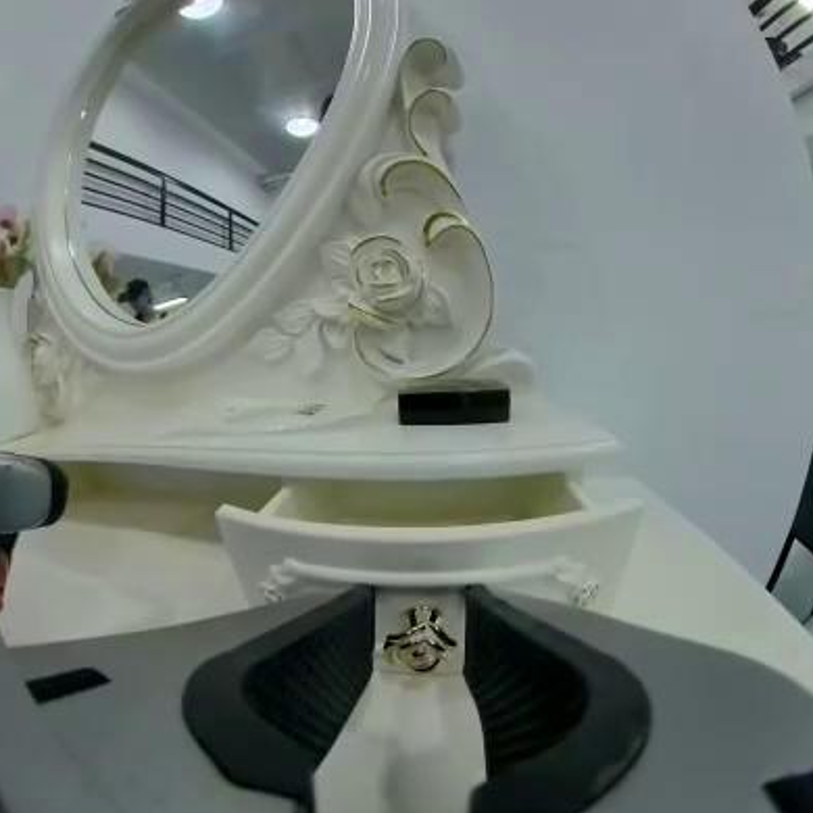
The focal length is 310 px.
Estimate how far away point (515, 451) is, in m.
0.133
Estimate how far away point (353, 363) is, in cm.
25.6
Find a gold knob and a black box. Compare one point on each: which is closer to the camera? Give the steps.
Gold knob: at (417, 638), depth ≈ 10.7 cm
Black box: at (451, 403), depth ≈ 17.1 cm
Compare the depths: 10.7 < 17.1
Closer to the camera: gold knob
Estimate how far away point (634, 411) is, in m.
0.271
